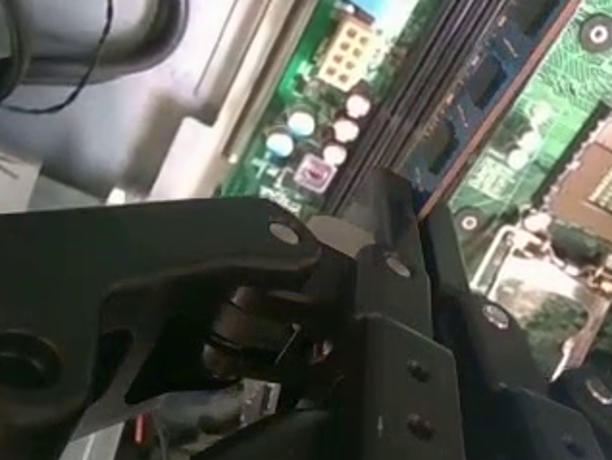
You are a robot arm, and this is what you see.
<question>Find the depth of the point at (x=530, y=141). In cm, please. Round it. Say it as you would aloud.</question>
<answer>twenty-four centimetres</answer>
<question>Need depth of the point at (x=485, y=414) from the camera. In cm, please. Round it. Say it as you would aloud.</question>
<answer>ten centimetres</answer>
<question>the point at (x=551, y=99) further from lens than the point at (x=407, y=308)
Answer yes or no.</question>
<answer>yes</answer>
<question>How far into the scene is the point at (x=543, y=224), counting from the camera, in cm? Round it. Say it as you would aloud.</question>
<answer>twenty-six centimetres</answer>
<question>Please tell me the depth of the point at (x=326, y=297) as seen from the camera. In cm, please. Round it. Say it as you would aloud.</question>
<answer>eleven centimetres</answer>
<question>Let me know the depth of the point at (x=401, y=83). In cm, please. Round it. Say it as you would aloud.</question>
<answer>twenty-three centimetres</answer>
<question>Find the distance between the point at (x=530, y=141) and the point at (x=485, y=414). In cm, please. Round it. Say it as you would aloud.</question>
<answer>sixteen centimetres</answer>
